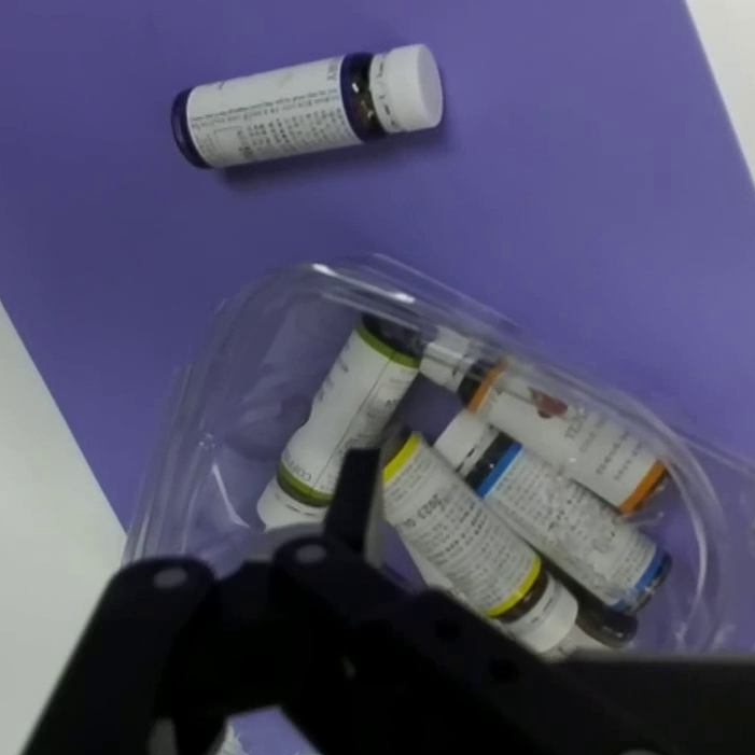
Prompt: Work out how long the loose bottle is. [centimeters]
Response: approximately 8.2cm

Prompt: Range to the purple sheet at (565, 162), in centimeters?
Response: approximately 22.9cm

